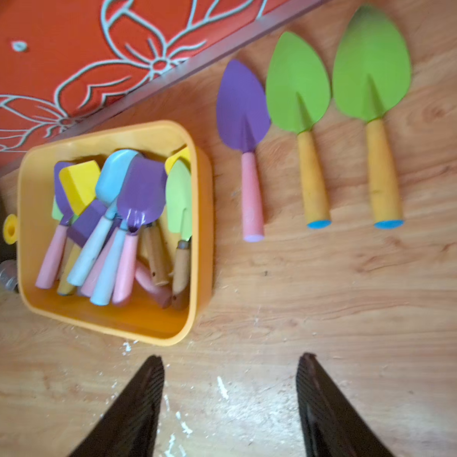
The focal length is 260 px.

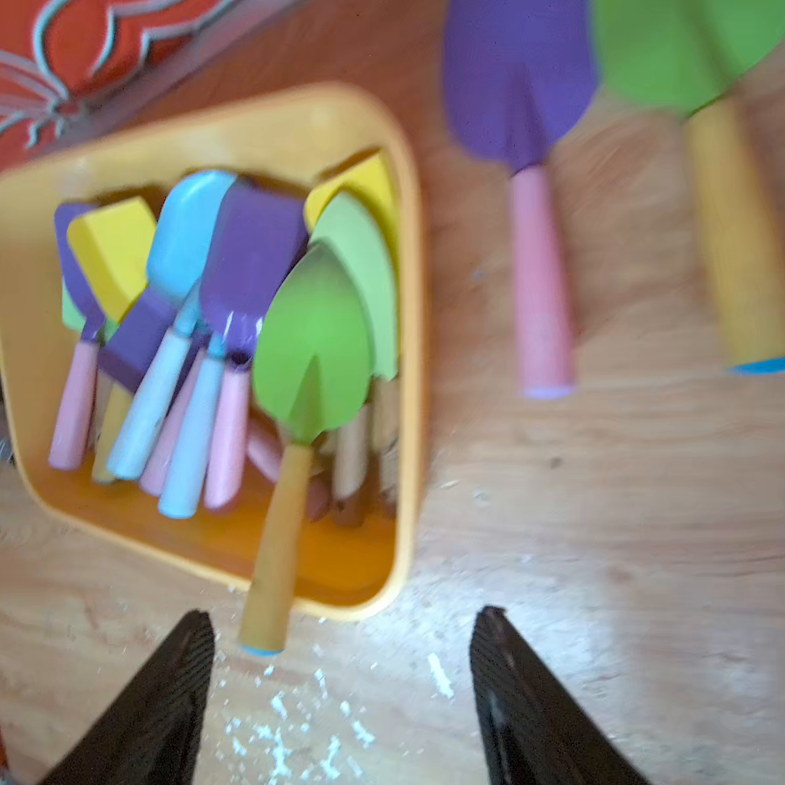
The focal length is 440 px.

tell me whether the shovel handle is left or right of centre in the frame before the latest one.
Right
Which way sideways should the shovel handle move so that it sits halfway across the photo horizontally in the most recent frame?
Left
